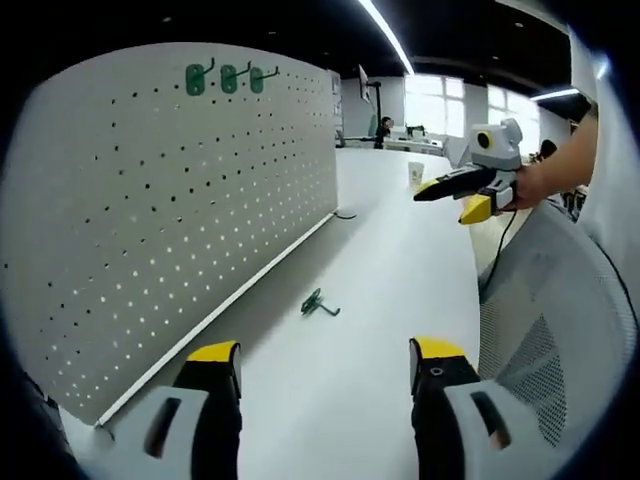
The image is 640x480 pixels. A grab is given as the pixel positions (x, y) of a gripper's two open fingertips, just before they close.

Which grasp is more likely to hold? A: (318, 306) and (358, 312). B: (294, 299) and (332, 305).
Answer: B

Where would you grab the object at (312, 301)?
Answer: [[299, 298], [323, 310]]

